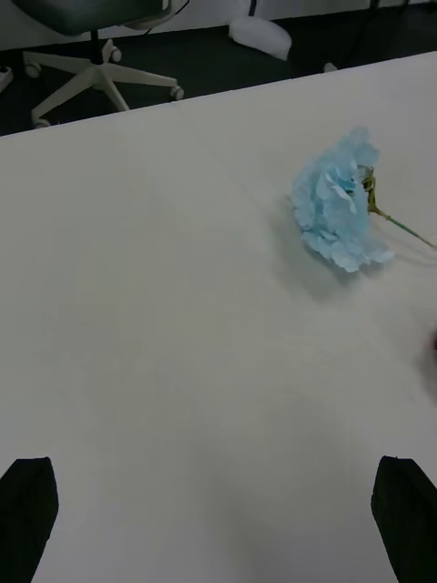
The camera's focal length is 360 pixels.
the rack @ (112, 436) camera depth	Not in frame.
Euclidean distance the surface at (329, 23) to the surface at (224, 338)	296 cm.
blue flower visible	Yes.
